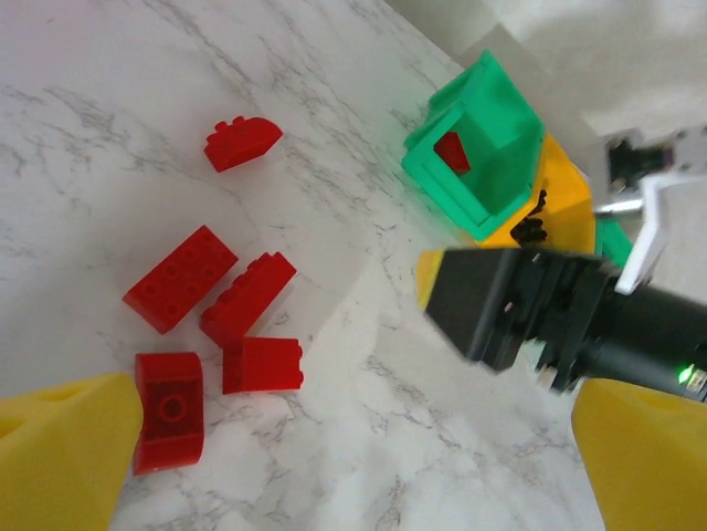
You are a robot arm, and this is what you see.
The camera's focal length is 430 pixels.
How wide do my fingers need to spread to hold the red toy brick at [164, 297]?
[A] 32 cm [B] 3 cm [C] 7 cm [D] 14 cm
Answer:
B
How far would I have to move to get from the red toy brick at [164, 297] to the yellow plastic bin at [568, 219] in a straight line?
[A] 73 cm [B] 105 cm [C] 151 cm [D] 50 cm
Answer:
D
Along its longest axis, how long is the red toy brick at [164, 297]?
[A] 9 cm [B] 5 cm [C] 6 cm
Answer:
C
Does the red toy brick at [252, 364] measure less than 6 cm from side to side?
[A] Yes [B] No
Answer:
A
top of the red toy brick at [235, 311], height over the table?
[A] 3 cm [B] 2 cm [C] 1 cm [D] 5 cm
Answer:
A
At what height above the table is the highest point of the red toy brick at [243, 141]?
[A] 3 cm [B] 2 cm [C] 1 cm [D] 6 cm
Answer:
A
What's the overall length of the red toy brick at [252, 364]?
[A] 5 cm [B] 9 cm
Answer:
A
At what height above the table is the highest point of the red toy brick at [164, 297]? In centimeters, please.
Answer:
2 cm
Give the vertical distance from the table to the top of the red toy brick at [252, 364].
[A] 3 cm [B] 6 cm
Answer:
A
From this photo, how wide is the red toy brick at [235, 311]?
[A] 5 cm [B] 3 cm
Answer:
B
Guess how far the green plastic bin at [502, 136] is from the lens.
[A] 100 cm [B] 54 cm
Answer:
B
